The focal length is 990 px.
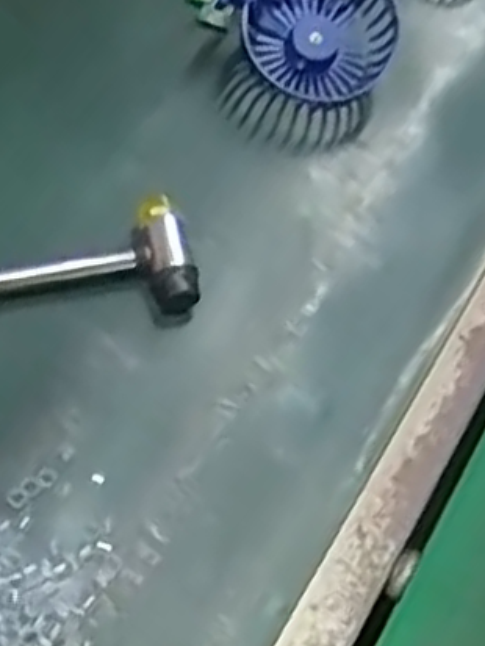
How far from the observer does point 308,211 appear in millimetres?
547

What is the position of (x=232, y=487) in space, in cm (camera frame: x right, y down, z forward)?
(-0.5, 7.9, 48.0)

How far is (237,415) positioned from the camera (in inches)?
19.59

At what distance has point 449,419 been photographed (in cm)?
50.9

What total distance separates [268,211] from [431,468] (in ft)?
0.527

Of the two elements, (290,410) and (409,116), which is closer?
(290,410)

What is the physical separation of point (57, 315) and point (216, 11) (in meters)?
0.217

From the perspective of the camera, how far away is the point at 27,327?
0.501 meters

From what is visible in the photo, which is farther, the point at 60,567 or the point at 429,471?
the point at 429,471

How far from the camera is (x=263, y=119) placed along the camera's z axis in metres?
0.593

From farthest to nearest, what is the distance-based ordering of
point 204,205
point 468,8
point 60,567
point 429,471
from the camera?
point 468,8 → point 204,205 → point 429,471 → point 60,567

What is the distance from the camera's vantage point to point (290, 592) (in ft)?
1.512

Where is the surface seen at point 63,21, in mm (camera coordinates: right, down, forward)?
(-114, -193, 616)

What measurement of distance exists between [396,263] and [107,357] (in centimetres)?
16.3

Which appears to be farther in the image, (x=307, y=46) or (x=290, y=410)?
(x=307, y=46)

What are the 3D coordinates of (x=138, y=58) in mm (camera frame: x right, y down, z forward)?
(-65, -166, 612)

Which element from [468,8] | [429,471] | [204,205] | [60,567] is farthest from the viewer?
[468,8]

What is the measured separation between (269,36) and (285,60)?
0.054 feet

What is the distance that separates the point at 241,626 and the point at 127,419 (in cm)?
11.1

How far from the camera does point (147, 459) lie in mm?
480

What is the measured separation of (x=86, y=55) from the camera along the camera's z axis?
61.3 cm

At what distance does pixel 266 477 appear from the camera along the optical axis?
1.587ft

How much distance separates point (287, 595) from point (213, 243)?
0.609 feet
